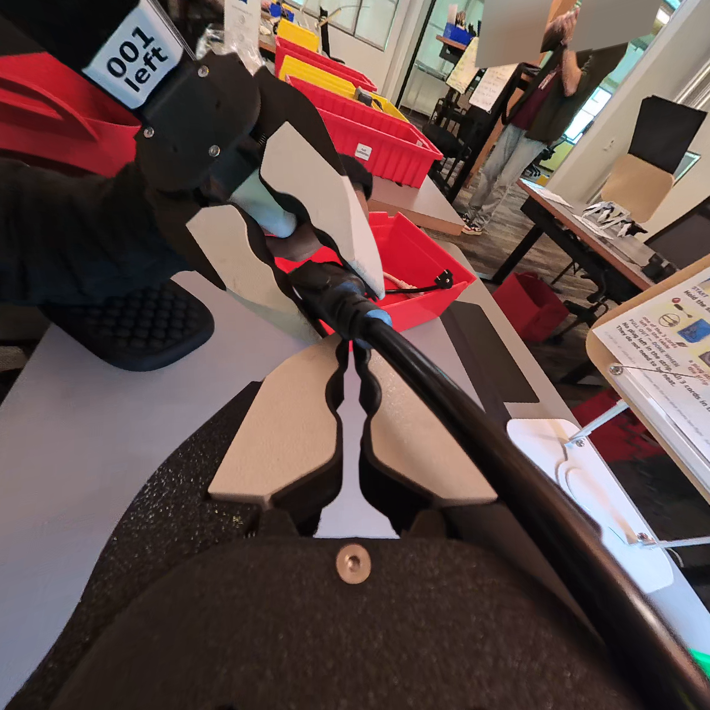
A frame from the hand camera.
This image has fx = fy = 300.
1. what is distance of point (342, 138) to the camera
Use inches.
approximately 29.6 inches
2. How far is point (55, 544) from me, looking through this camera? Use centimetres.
approximately 22.1 centimetres
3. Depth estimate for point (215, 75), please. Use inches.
approximately 5.7 inches
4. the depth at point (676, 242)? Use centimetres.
approximately 201.3 centimetres
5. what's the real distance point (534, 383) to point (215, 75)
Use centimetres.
approximately 60.5 centimetres
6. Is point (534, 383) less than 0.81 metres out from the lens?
yep
